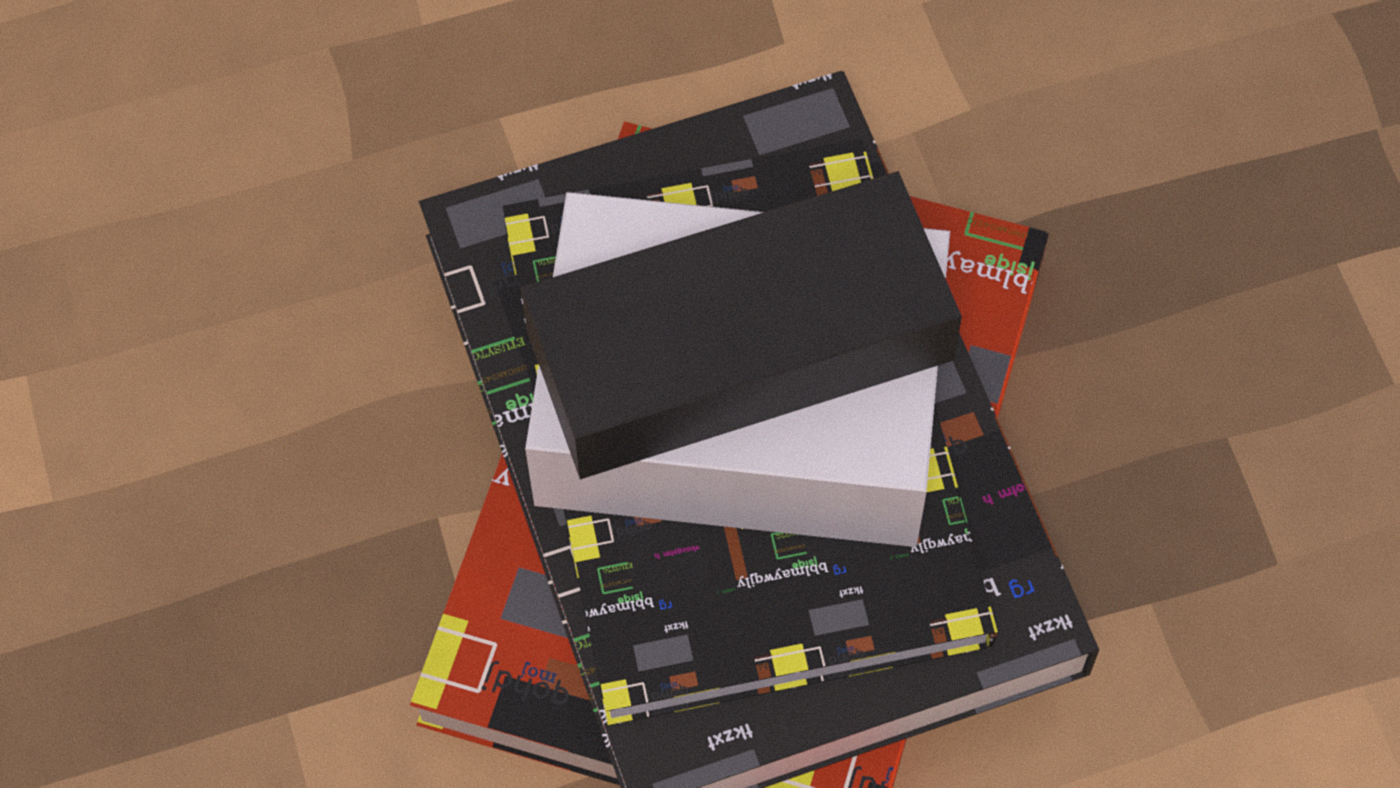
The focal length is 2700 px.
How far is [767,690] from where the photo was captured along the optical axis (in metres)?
0.906

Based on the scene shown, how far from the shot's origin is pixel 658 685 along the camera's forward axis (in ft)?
2.925

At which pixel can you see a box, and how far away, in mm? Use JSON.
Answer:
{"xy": [740, 323], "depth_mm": 855}

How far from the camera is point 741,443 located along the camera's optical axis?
87.4cm

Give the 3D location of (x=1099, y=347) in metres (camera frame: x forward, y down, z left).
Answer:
(1.017, -0.018, -0.151)

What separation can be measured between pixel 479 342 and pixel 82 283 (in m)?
0.173

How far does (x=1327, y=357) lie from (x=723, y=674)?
0.918 ft

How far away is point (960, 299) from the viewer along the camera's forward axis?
1000 millimetres

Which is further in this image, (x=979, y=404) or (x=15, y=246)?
(x=15, y=246)

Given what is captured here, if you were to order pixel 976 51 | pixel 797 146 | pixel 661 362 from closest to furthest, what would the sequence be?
1. pixel 661 362
2. pixel 797 146
3. pixel 976 51

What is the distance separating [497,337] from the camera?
37.95 inches

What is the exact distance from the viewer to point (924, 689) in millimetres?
907

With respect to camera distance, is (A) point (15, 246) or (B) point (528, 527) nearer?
(B) point (528, 527)

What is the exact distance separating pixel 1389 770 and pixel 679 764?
25.4cm

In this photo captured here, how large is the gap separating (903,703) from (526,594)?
14.1cm

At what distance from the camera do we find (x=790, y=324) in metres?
0.855

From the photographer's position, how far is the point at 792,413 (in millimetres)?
879

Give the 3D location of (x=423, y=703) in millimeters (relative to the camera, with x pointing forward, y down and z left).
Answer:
(935, 107, 96)
